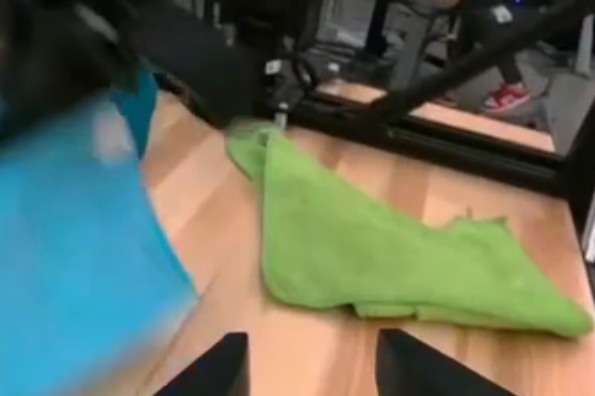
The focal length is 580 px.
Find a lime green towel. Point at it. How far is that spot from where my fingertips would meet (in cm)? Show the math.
Where the fingertips would meet: pixel (310, 356), depth ≈ 11.0 cm
Lime green towel: pixel (396, 251), depth ≈ 43.3 cm
Forward = object depth − fingertip depth = 43.3 − 11.0 = 32.3 cm
Right of the fingertips ≈ 9.5 cm
Down from the fingertips ≈ -2.2 cm
Distance = √(forward² + right² + down²) = √(32.3² + 9.5² + (-2.2)²) = 33.7 cm
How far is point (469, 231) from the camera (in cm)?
47.4
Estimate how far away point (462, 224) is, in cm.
47.9
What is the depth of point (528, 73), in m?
2.975
